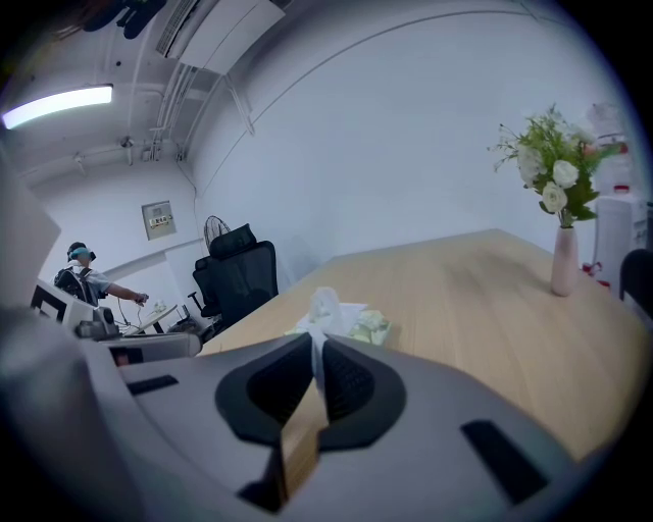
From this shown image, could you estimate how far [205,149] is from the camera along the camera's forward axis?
5.170ft

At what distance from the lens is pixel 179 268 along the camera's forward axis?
189.8 centimetres

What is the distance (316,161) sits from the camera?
3.046 feet

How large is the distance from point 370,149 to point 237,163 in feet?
4.43

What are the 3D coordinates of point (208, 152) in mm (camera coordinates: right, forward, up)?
(-1519, 1556, 1480)

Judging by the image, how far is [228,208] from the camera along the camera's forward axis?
164.8cm

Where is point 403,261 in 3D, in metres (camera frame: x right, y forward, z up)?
(0.331, 0.574, -0.001)

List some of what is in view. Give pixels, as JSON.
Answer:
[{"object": "thin white strip", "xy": [325, 307]}]

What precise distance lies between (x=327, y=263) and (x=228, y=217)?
59.38 inches

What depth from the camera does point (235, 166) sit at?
1.36 metres

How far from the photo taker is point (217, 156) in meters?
1.47

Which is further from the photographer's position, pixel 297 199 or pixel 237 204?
pixel 237 204

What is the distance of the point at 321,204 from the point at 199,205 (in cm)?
230.2

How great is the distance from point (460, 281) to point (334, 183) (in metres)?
0.87

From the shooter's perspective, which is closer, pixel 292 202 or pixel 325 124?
pixel 325 124

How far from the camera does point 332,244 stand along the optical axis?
108.7 centimetres

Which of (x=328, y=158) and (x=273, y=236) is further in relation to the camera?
(x=273, y=236)

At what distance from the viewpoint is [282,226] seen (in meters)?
1.28
